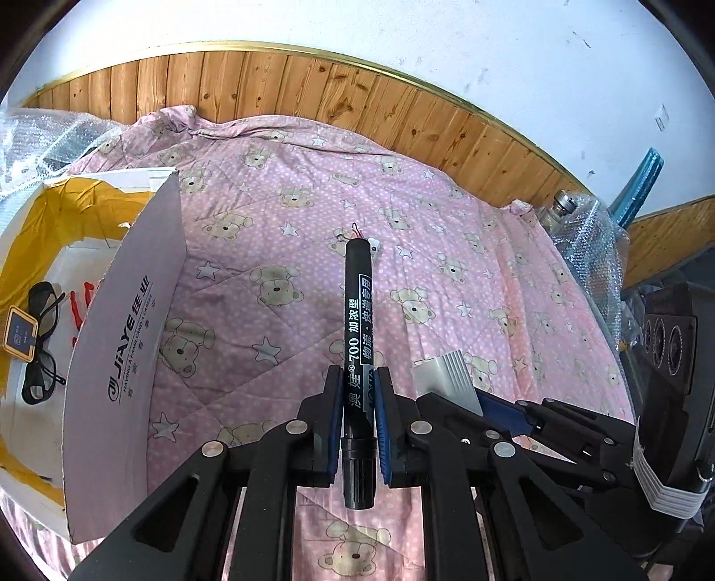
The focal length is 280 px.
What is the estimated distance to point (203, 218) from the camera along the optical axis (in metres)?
0.332

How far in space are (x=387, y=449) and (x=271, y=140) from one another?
603mm

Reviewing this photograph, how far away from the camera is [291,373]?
0.255 m

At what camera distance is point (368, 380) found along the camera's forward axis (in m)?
0.116

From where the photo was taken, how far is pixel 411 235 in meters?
0.451

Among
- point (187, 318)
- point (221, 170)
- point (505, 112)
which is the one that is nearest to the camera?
point (187, 318)

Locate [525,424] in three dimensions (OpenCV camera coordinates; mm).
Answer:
(94, 68, 122)

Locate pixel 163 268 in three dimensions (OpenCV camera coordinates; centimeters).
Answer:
(-18.7, -3.4, 21.6)

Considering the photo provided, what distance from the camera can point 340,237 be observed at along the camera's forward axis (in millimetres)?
393

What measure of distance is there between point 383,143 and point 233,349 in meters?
0.536

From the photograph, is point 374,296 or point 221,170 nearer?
point 374,296

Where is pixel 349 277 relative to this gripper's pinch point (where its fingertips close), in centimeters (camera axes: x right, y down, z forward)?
(-0.4, -4.8, 0.8)

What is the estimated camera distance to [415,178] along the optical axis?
548 mm

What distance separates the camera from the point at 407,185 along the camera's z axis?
544mm

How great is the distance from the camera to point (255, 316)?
277 millimetres

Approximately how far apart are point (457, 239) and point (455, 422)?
44.2 cm

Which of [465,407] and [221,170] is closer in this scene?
[465,407]

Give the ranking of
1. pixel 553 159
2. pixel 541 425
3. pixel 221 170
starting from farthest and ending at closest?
pixel 553 159 > pixel 221 170 > pixel 541 425

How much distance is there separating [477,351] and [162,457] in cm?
38.5

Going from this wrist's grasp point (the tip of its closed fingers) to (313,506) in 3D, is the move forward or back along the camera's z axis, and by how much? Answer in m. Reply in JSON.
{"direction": "forward", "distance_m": 0.055}

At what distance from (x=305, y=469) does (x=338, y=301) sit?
261 millimetres

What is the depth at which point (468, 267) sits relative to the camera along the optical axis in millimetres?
454

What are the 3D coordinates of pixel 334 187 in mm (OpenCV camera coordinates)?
(-43, -207, 464)

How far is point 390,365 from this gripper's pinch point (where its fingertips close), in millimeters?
170

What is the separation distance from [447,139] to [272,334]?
574 millimetres

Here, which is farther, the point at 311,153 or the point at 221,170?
the point at 311,153

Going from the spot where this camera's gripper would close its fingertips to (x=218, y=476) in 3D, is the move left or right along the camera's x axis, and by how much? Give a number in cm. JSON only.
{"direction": "left", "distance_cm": 3.6}
